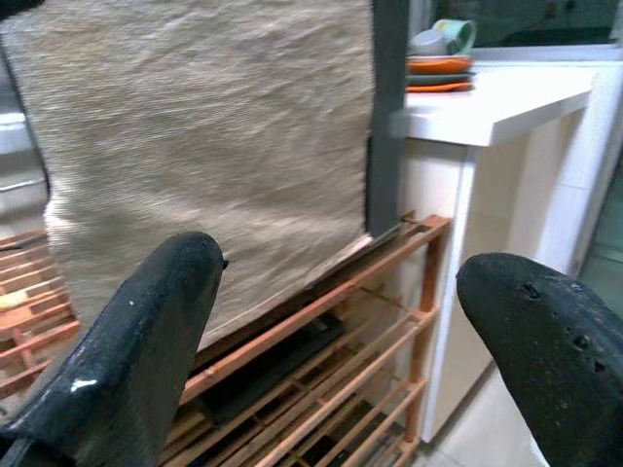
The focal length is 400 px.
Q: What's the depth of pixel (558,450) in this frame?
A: 0.070m
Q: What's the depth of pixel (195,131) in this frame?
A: 0.290m
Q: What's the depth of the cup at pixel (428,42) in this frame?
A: 0.927m
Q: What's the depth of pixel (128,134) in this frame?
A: 0.261m
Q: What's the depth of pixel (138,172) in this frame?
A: 0.272m
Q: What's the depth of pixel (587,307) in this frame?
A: 0.066m
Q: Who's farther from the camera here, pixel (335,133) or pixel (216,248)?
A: pixel (335,133)
